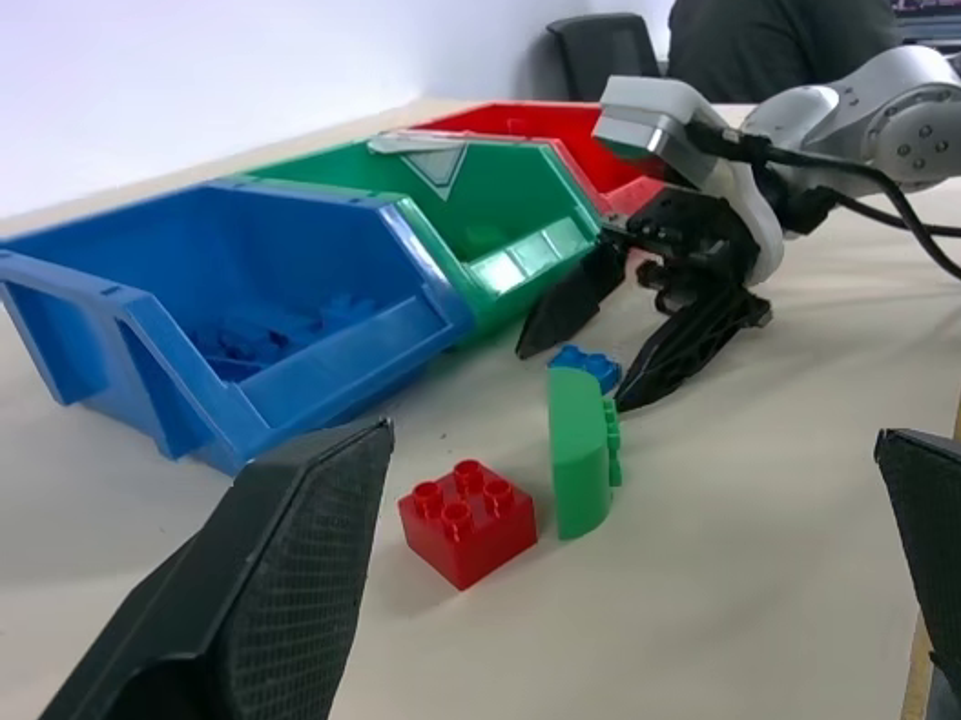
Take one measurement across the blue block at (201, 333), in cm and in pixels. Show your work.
Actual size ~ 18.4 cm
Edge pixels: (42, 377), (436, 269)
Size in the image = sqrt((436 - 42)**2 + (377 - 269)**2) = 409 px
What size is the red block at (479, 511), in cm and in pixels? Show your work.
Actual size ~ 3.9 cm
Edge pixels: (416, 554), (515, 488)
Size in the image = sqrt((515 - 416)**2 + (554 - 488)**2) = 119 px
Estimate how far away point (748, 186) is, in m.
0.320
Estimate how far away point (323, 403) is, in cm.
25.8
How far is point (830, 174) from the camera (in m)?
0.332
